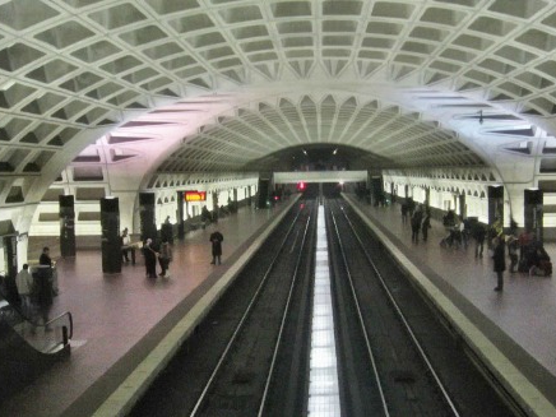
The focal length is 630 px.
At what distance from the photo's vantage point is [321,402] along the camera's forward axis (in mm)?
9892

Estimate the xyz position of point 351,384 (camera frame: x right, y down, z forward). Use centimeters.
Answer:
(126, 303, 1085)

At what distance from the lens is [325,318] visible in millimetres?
16600

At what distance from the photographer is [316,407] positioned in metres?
9.65

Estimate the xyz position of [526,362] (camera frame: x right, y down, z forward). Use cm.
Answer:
(385, 239, 965)

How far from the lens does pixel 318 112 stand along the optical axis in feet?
93.7

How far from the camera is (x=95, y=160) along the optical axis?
27559 millimetres

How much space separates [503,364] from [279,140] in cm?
3680

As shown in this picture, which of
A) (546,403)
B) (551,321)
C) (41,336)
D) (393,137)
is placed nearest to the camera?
(546,403)

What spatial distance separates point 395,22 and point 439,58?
3249 mm

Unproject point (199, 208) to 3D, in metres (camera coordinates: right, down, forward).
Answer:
(-5.22, 0.00, 42.55)

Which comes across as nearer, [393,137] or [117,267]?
[117,267]

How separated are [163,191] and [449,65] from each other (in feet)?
68.7

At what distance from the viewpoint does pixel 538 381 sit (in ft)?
28.6

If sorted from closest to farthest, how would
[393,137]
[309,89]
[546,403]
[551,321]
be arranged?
[546,403]
[551,321]
[309,89]
[393,137]

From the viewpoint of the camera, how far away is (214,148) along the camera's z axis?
35.0 meters

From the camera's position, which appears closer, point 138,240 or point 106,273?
point 106,273

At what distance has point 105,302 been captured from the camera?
51.0 ft

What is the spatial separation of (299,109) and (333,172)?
4584 centimetres

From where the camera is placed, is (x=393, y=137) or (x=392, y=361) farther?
(x=393, y=137)

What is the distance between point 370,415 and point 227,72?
10.9 m

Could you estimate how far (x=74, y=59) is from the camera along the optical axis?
12721 millimetres

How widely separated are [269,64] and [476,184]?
19489 mm
